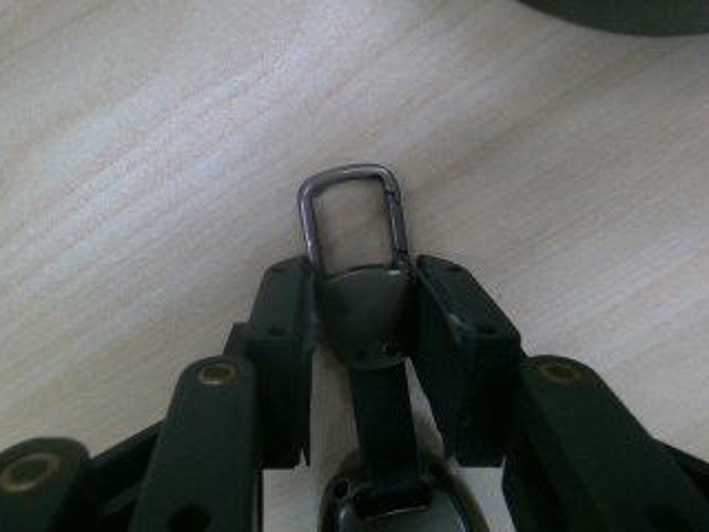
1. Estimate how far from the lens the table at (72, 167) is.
I'd say 9.8 centimeters.
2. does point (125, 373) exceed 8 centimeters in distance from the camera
yes
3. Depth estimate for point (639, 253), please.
11.3 centimeters, roughly.
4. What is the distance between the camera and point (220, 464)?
It's about 5.3 centimeters away.
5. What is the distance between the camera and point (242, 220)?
That's 10.4 centimeters.
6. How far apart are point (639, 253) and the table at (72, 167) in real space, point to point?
Approximately 12.7 centimeters.
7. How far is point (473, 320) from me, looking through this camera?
Approximately 7.5 centimeters.
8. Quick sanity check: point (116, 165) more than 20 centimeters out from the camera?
no
